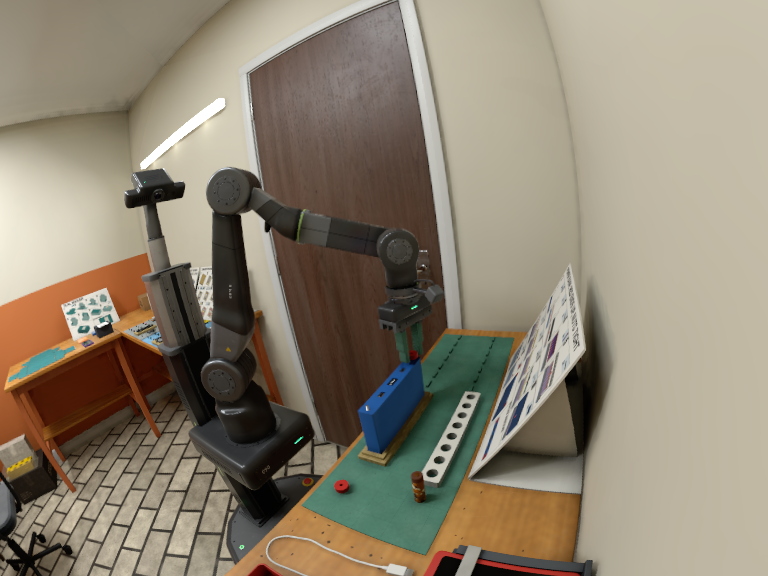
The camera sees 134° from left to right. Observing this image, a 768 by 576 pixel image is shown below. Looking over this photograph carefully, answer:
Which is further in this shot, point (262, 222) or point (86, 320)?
point (86, 320)

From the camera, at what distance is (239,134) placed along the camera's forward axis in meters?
1.35

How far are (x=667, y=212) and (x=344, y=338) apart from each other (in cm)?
132.7

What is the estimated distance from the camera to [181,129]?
1.51 metres

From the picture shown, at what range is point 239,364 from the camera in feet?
2.30

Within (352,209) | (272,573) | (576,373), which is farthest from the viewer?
(352,209)

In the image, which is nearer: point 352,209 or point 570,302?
point 570,302

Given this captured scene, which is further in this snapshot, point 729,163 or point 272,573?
point 272,573

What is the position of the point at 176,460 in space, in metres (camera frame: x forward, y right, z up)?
(1.586, -1.318, -1.096)

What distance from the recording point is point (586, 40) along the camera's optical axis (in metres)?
0.28

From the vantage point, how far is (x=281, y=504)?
3.387 feet

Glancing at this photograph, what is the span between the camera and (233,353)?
67.8 cm

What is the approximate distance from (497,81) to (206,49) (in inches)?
62.62

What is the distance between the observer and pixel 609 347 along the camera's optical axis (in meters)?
0.38

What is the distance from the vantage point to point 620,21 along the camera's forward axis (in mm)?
145

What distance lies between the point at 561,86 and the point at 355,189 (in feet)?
2.56

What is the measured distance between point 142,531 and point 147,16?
2.67 m

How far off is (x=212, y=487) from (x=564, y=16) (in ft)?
7.37

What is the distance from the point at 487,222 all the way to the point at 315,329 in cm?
90.7

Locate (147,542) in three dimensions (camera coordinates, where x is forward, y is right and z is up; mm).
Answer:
(954, -1162, -1250)

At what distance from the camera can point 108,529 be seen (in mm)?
956

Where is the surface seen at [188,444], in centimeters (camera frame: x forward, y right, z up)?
(174.8, -131.0, -104.9)

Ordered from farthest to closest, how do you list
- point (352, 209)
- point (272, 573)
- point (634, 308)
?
1. point (352, 209)
2. point (272, 573)
3. point (634, 308)
